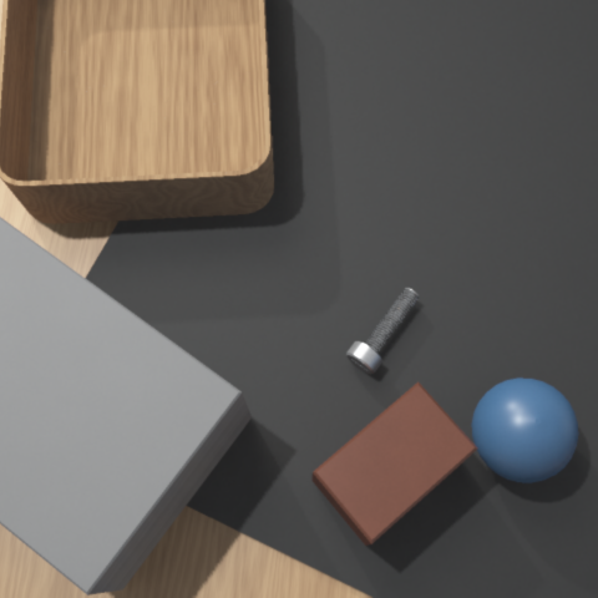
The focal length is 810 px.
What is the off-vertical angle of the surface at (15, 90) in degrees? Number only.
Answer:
0
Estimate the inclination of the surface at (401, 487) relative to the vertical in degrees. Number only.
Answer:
90
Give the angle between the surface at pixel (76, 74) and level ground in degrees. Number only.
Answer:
0
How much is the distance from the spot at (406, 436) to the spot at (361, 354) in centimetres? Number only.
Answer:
4.8
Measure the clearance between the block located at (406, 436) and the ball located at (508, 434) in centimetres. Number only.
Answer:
0.4
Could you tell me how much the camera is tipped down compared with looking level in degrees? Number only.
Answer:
72
